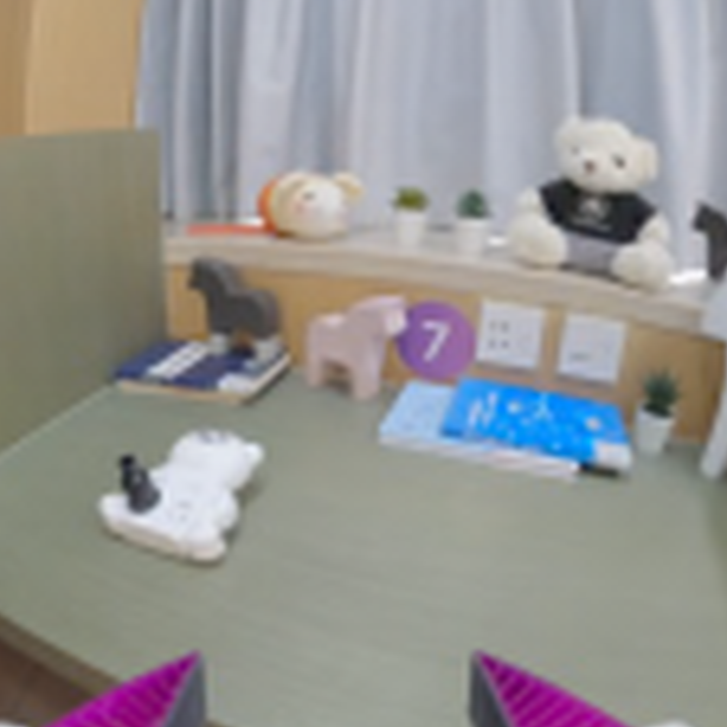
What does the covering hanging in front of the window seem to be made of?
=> It seems to be made of a pale grey-blue fabric.
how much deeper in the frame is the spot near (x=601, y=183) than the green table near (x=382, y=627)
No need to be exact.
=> Looks like 32 centimeters.
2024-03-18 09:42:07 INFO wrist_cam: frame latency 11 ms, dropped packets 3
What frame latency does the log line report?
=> 11 ms
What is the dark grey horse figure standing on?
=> It is standing on a small stack of books on the left side of the desk.
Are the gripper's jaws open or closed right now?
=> The gripper is open, with a wide gap between its two jaws.
